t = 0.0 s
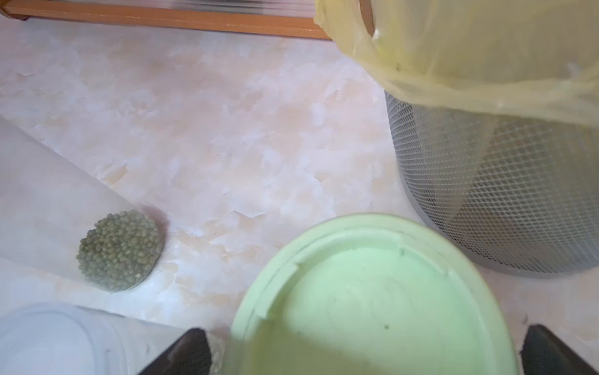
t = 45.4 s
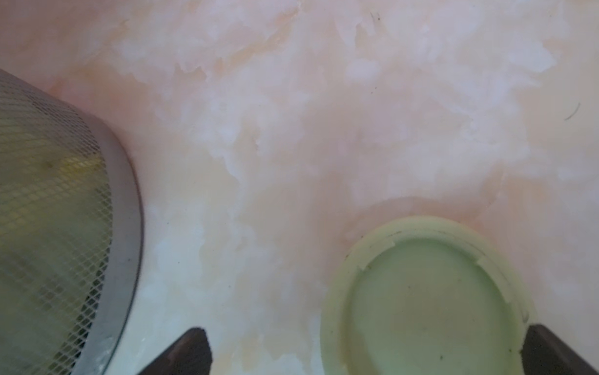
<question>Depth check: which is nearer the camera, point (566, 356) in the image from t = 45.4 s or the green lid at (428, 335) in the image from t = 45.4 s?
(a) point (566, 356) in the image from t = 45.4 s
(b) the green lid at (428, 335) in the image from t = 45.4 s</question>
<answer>(a) point (566, 356) in the image from t = 45.4 s</answer>
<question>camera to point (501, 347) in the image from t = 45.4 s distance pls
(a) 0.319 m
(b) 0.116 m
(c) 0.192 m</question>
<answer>(b) 0.116 m</answer>
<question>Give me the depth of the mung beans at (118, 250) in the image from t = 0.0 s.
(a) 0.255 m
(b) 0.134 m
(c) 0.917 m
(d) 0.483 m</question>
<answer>(a) 0.255 m</answer>
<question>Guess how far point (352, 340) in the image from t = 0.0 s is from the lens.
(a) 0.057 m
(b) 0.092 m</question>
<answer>(b) 0.092 m</answer>
